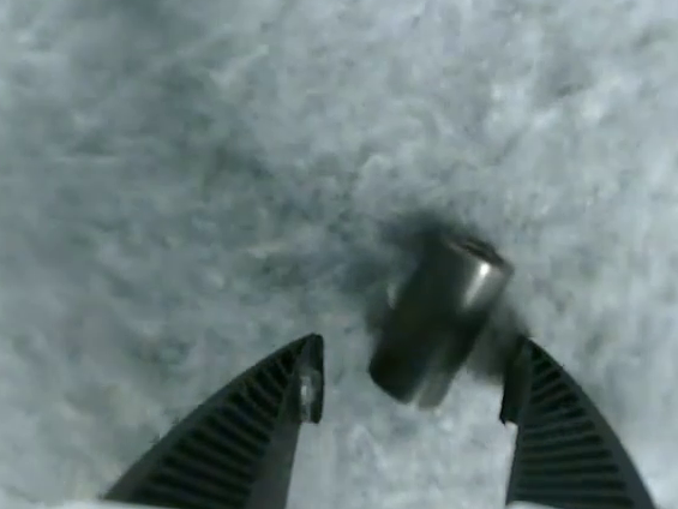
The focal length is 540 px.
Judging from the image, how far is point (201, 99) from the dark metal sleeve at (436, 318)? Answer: 2.8 inches
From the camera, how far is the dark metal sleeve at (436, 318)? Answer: 4.3 inches
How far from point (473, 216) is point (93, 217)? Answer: 3.6 inches
